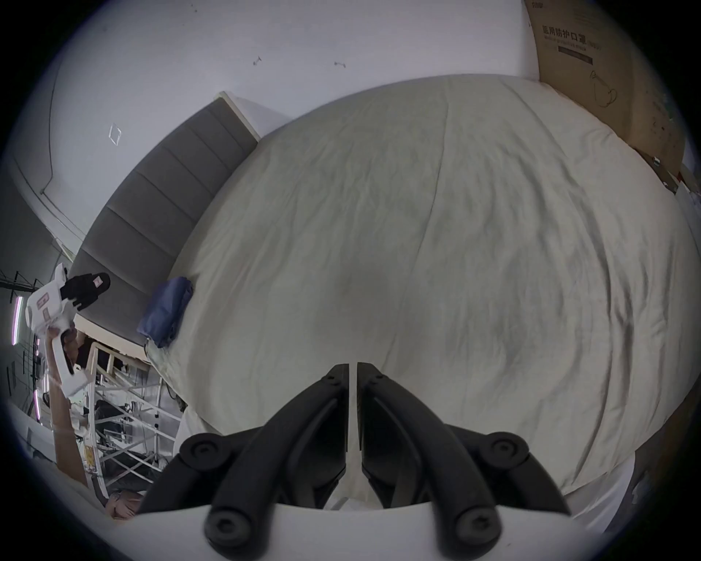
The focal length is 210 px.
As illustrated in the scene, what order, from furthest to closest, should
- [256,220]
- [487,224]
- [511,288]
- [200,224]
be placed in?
[200,224]
[256,220]
[487,224]
[511,288]

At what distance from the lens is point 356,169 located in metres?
0.322

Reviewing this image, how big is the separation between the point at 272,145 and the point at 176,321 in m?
0.705

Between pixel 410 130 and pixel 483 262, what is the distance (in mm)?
317

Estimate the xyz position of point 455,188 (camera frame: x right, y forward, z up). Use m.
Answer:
(0.131, 0.223, 0.116)

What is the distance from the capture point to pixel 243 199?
0.476m

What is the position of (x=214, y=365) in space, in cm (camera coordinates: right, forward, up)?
(-20.2, 25.1, -12.6)

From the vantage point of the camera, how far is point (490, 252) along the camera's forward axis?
0.173 metres

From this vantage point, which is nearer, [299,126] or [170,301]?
[170,301]

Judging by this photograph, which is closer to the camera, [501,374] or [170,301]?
[501,374]

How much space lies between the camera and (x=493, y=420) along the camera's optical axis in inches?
4.39

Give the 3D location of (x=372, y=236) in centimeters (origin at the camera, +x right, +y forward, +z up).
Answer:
(2.6, 23.9, 5.3)

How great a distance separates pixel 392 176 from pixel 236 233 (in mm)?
333

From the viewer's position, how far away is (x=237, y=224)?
1.364 feet

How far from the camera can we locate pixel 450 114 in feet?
1.039

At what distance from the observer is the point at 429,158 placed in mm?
267

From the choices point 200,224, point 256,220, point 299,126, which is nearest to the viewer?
point 256,220

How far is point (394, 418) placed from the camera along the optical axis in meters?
0.060

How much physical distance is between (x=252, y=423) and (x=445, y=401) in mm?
209

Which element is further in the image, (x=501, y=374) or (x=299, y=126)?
(x=299, y=126)

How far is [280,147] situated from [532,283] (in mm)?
761

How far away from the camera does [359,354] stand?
0.599 ft

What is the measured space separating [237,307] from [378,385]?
0.274 metres
